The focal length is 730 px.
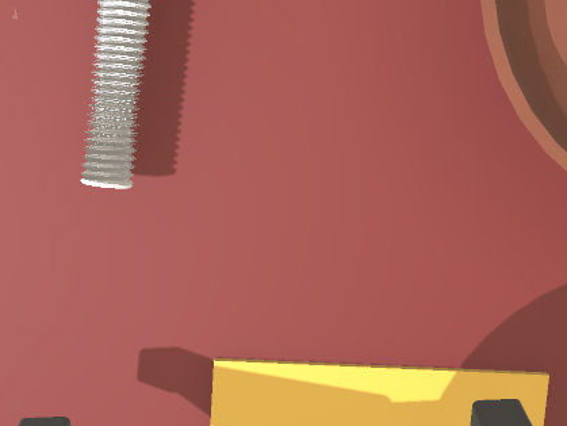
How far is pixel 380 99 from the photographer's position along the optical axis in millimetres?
184

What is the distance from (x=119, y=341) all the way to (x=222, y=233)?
39 millimetres

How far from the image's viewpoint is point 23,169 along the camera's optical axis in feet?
0.597

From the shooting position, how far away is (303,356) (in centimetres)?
19.2

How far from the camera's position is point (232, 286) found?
7.41 inches

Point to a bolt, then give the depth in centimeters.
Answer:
(125, 6), 16.1 centimeters

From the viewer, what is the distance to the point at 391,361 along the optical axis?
0.193 m

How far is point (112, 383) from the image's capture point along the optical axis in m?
0.190

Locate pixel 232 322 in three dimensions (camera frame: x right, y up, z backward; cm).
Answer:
(-1.3, -2.8, -18.9)

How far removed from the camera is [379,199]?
0.187 metres

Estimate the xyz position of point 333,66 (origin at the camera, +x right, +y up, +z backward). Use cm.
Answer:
(1.2, 3.6, -18.2)

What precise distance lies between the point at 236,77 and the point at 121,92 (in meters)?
0.031

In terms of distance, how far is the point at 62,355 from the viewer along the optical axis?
0.189m
